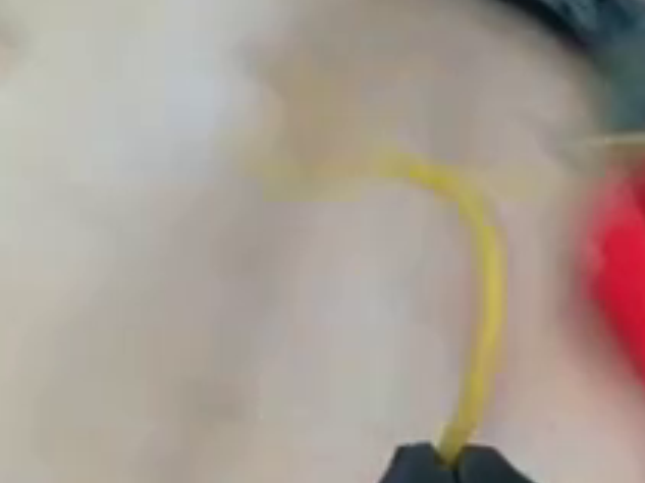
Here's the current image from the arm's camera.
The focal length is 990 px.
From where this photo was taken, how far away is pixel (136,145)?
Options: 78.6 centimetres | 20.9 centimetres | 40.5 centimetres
40.5 centimetres
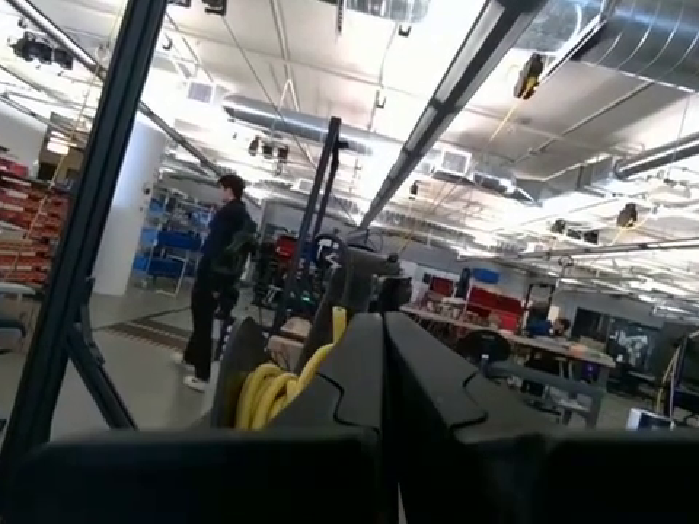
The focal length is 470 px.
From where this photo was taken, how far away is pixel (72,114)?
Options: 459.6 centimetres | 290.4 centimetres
459.6 centimetres
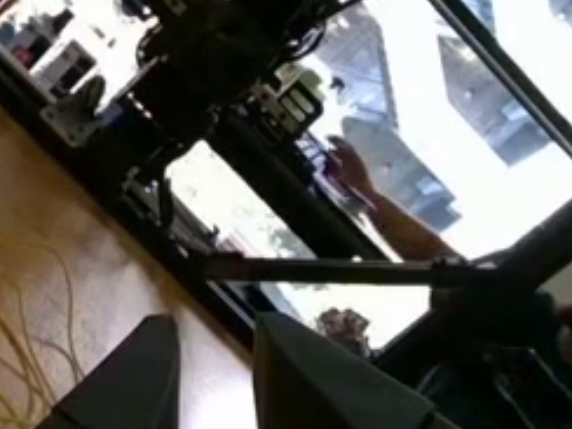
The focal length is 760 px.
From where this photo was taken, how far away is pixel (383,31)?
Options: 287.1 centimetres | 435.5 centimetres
287.1 centimetres
